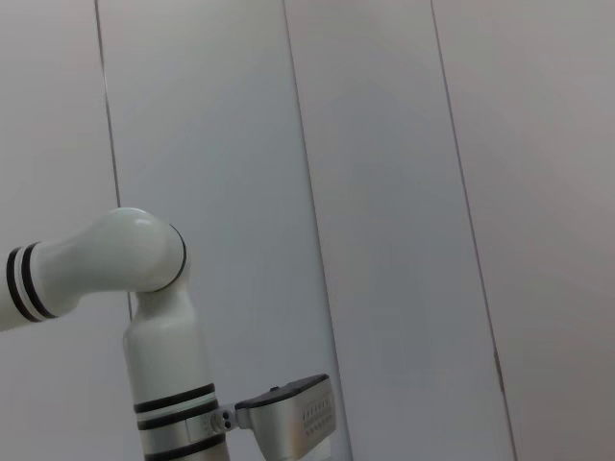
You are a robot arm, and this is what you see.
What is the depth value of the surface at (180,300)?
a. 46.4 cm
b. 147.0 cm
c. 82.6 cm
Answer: a.
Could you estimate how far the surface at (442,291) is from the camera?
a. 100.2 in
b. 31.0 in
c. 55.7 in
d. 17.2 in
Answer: b.
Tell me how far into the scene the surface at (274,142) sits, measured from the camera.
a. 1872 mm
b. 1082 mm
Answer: b.
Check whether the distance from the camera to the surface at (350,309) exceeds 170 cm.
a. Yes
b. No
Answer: b.
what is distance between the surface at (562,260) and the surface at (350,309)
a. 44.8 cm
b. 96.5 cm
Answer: a.
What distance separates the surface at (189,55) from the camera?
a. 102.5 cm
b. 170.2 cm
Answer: a.
